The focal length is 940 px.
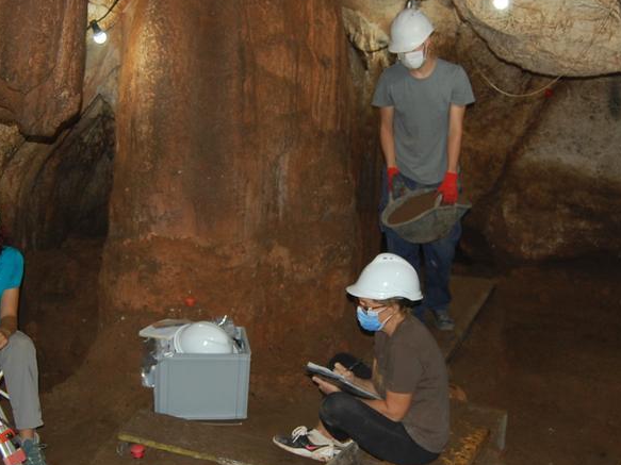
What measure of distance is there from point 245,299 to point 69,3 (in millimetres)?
2225

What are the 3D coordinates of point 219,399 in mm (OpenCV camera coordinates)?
(-558, 1032, 5740)

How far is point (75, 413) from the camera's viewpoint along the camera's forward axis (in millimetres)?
6180

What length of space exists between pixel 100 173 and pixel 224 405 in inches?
185

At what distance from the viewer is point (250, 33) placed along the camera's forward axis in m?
6.34

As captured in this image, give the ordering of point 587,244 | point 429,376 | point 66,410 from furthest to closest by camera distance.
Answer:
1. point 587,244
2. point 66,410
3. point 429,376

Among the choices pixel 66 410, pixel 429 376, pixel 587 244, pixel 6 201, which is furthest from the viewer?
pixel 587 244

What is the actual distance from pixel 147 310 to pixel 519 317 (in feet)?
12.2

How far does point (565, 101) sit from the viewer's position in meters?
9.05

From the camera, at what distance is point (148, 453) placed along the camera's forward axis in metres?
5.50

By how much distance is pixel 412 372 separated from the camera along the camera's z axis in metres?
4.85

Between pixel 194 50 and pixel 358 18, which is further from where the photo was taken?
pixel 358 18

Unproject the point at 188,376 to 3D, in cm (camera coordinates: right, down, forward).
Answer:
(-74, 87, 567)

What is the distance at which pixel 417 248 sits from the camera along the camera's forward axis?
652 cm

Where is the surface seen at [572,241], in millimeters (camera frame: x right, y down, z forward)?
(2637, 87, 9374)

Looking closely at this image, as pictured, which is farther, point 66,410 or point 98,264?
point 98,264

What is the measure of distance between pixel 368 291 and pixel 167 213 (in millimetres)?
1994

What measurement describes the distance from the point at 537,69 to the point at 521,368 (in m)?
2.44

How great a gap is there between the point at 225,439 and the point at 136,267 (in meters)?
1.55

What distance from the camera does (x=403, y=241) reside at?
6.35m

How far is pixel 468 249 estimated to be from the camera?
9685 mm

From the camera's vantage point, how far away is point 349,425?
511 cm
